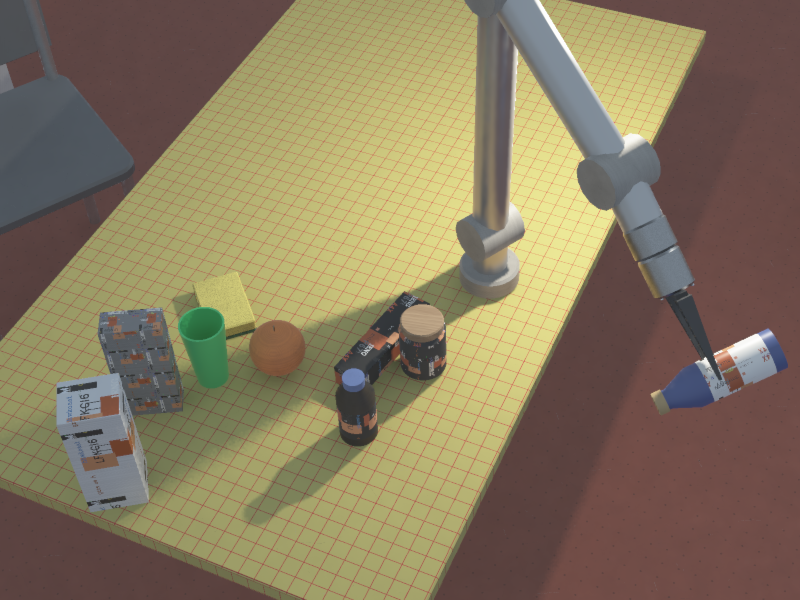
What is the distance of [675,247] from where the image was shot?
5.092 feet

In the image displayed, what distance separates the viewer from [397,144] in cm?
218.1

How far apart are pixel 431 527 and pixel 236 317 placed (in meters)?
0.455

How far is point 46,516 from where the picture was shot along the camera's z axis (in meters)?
2.669

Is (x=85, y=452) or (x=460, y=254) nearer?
(x=85, y=452)

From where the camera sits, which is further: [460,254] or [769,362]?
[460,254]

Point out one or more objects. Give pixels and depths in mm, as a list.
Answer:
- box (378, 342): 1828 mm

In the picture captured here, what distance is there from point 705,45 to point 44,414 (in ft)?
8.202

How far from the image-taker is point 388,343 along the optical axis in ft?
5.992

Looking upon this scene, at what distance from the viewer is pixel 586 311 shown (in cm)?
300.1

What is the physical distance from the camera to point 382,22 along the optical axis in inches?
95.43

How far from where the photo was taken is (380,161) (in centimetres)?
215.2

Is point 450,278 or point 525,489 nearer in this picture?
point 450,278

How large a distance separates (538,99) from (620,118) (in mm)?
150

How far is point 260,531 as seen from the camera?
1.665 m

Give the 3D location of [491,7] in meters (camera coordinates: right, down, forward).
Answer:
(0.110, -0.353, 1.531)

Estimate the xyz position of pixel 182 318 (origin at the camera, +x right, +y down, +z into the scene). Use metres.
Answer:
(-0.303, 0.026, 1.771)

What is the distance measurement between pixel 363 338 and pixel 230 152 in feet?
1.718
